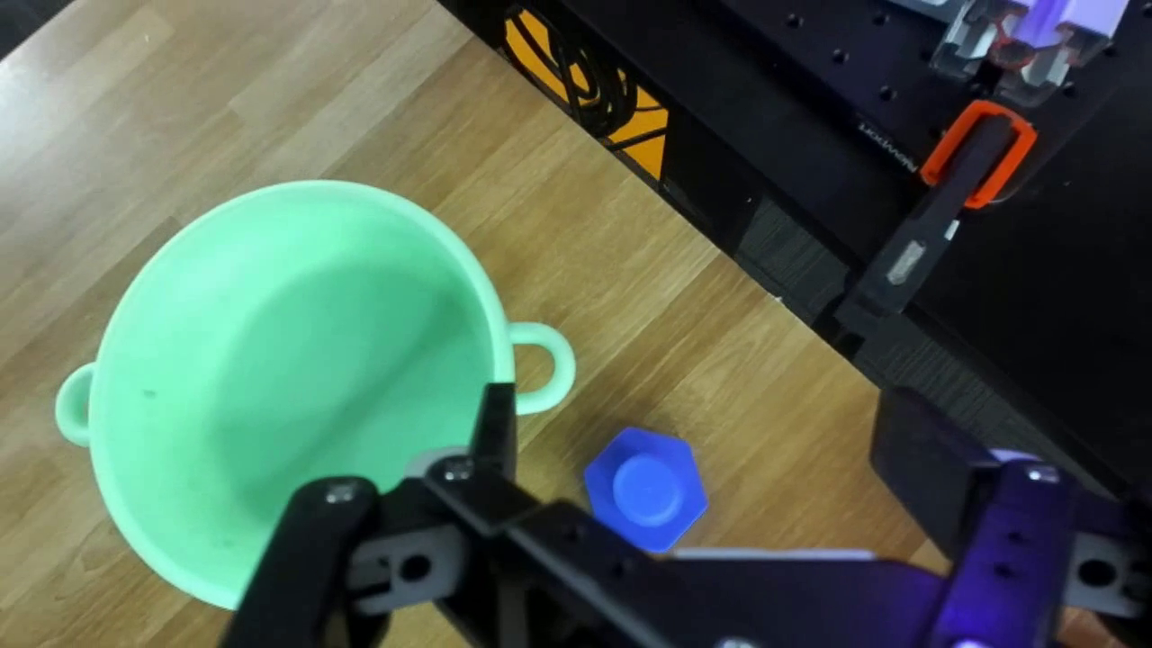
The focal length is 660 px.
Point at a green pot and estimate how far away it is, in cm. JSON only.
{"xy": [314, 360], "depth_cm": 29.5}
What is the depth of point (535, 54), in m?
0.338
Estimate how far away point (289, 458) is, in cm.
28.7
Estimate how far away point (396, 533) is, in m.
0.109
